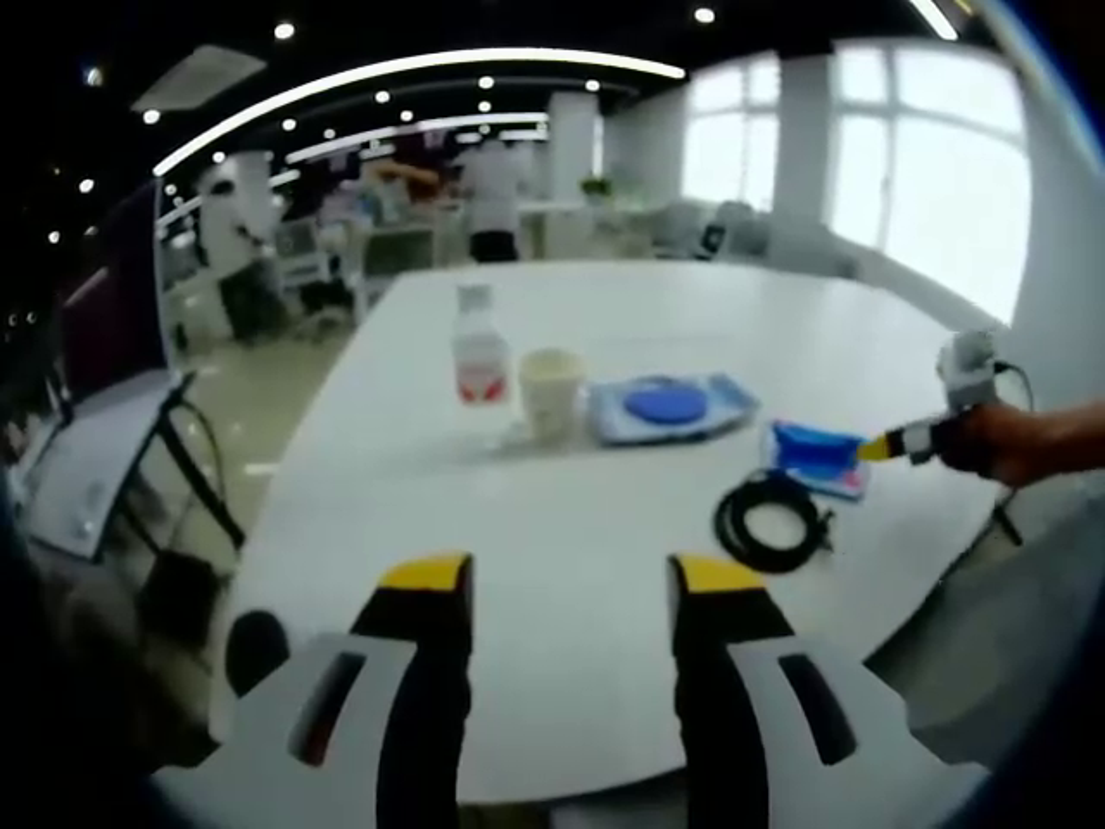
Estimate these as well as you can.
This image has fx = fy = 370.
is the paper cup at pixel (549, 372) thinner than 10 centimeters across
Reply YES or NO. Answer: YES
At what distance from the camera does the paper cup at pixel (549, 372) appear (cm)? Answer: About 36.7 centimeters.
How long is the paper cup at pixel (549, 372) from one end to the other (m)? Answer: 0.100 meters, roughly.
